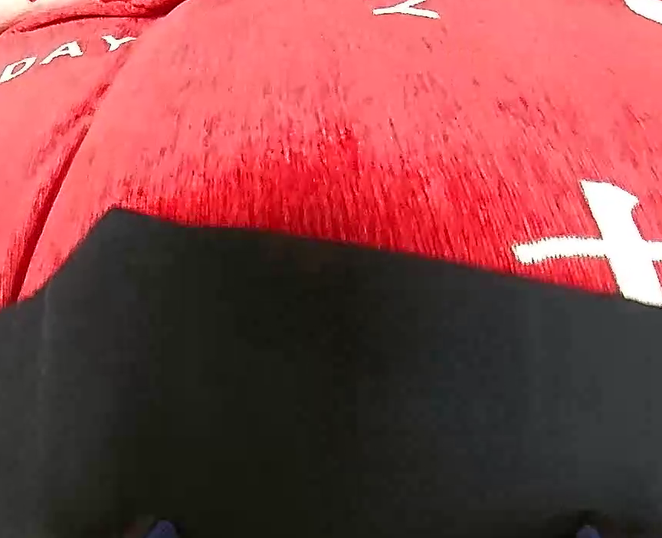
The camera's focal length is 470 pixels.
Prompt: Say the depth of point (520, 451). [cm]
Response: 10.2 cm

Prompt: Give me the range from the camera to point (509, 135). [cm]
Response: 17.3 cm

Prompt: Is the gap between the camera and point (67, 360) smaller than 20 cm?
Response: yes

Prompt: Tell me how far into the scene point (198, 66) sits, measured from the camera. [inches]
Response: 9.2 in

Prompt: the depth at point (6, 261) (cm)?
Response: 20.3 cm

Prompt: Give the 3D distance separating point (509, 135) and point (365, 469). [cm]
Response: 13.7 cm

